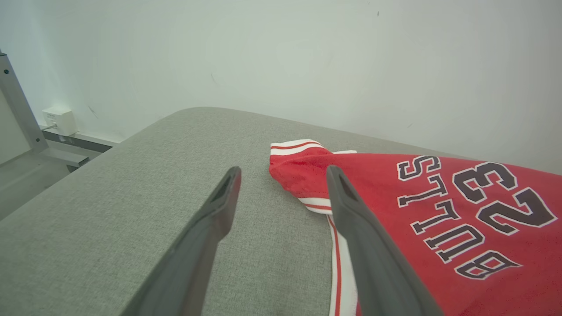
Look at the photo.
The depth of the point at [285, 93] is 59.6cm.
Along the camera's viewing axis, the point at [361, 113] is 59.2cm out.
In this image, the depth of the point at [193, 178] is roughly 26.3cm.
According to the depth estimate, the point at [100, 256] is 17.8cm from the camera.
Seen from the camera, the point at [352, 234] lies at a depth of 7.6cm.
